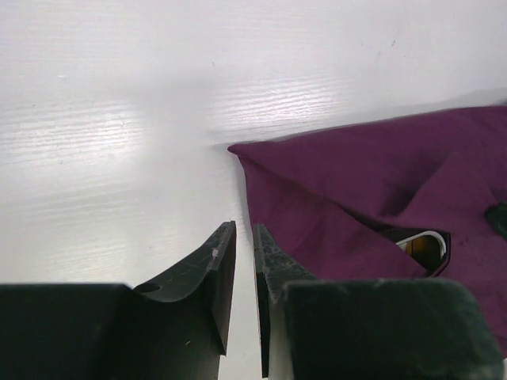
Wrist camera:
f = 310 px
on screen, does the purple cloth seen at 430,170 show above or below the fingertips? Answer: above
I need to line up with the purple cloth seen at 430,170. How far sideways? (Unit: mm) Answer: 193 millimetres right
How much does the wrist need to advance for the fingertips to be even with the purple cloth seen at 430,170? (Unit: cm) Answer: 14.4 centimetres
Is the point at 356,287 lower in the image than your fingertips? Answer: yes
